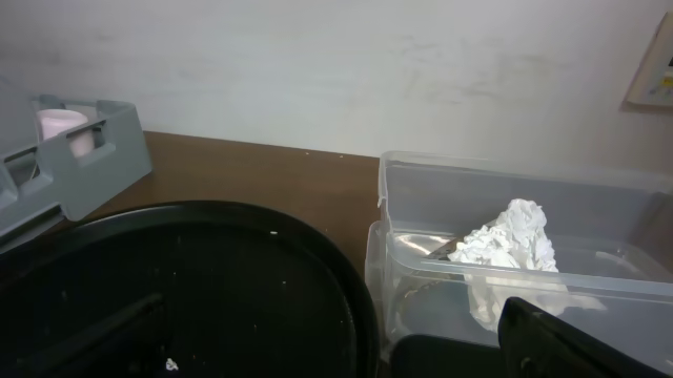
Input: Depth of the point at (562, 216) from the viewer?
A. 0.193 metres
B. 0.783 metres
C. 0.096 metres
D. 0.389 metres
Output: D. 0.389 metres
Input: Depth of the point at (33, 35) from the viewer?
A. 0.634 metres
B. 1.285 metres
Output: A. 0.634 metres
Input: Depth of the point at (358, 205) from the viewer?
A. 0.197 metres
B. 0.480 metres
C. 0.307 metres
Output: B. 0.480 metres
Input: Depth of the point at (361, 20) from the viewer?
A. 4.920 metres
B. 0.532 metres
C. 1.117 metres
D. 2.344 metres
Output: B. 0.532 metres
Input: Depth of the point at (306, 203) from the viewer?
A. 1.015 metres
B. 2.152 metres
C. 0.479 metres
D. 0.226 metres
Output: C. 0.479 metres
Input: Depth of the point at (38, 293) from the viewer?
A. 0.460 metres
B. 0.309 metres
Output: B. 0.309 metres
